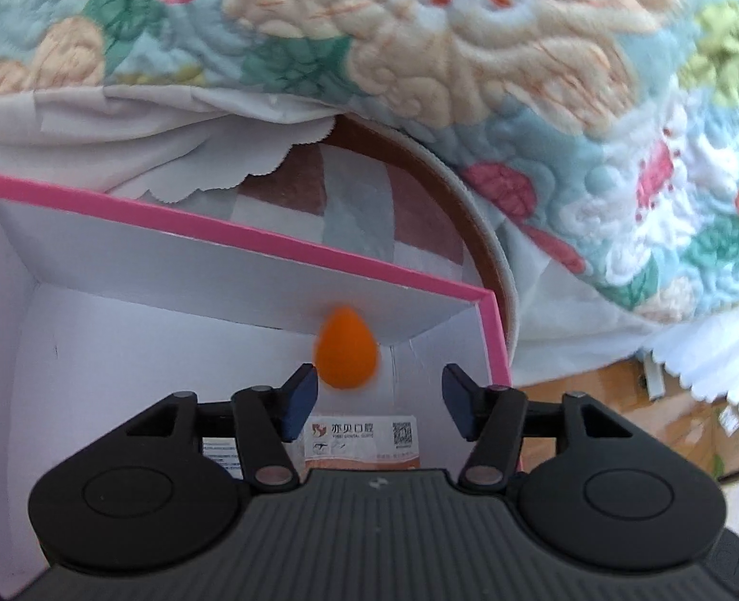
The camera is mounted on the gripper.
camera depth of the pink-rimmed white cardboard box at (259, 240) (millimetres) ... 144
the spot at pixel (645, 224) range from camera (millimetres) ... 169
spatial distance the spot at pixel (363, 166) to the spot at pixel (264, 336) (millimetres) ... 133
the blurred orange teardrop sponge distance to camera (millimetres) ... 220
